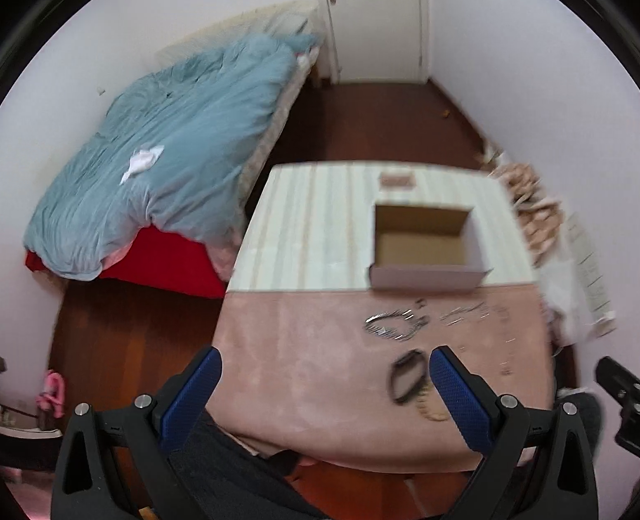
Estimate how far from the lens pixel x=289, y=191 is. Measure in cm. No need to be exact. 54 centimeters
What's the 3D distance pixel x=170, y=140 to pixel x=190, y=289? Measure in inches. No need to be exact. 18 inches
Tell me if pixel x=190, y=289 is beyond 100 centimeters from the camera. no
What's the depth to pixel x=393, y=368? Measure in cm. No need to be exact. 32 centimeters
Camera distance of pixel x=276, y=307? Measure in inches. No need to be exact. 16 inches
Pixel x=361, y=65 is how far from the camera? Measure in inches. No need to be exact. 72 inches
